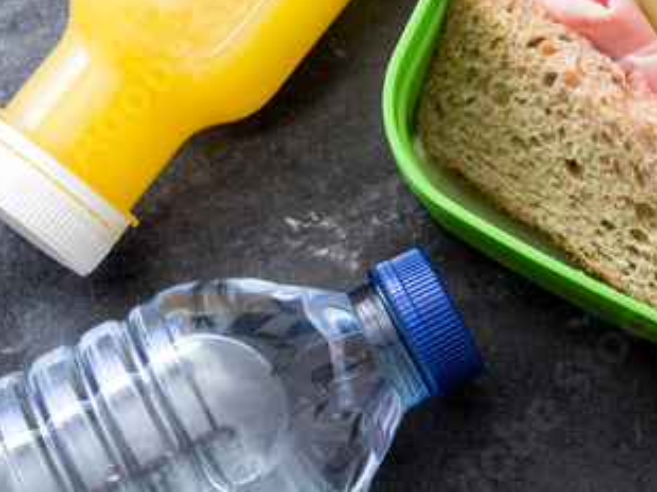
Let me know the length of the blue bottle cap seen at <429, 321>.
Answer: 1.1 inches
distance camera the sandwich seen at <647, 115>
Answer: 12.8 inches
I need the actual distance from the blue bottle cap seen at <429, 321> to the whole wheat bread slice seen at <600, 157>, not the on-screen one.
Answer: 2.1 inches
